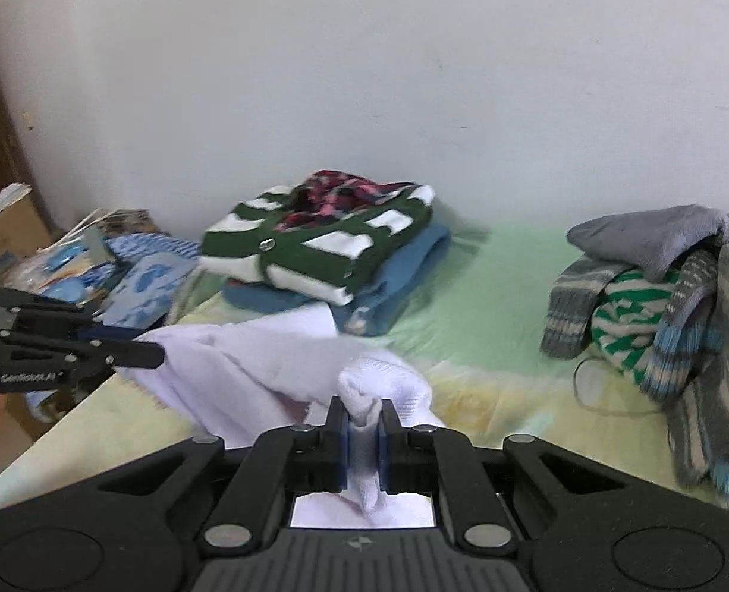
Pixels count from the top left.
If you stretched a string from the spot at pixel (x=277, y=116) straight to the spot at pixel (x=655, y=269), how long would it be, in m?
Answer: about 0.56 metres
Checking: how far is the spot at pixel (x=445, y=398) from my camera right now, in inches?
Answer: about 14 inches
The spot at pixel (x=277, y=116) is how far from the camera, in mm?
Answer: about 627 millimetres
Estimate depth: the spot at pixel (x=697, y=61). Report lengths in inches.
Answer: about 11 inches
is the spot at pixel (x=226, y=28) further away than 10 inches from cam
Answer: yes
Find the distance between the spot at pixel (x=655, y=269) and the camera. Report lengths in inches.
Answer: about 11 inches
